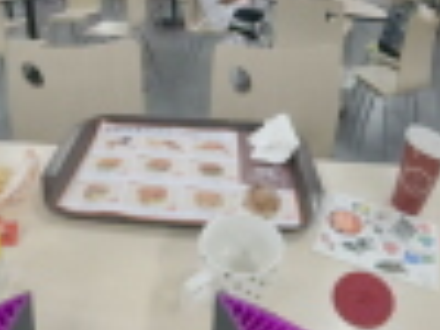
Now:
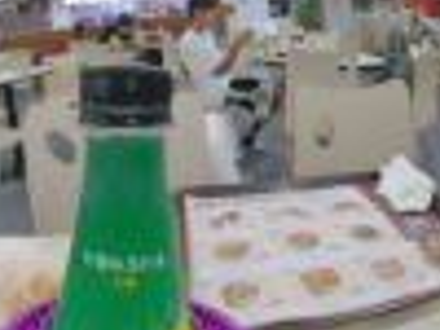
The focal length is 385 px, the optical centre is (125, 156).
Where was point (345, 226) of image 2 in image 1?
[198, 161]
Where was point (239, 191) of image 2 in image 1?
[145, 122]
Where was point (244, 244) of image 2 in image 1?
[119, 160]
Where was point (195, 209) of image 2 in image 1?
[105, 131]
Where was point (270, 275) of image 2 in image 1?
[120, 183]
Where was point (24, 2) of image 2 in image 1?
out of view
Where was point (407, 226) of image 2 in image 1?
[253, 173]
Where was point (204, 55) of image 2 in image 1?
out of view
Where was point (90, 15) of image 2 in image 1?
out of view
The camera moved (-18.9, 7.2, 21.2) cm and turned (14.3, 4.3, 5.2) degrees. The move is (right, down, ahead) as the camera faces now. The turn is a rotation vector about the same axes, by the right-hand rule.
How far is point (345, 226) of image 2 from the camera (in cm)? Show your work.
In image 1: (198, 161)
Lens distortion: too large to triangulate
Estimated depth ≈ 41.7 cm
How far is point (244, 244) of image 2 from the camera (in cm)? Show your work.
In image 1: (119, 160)
Lens distortion: too large to triangulate
Estimated depth ≈ 42.5 cm
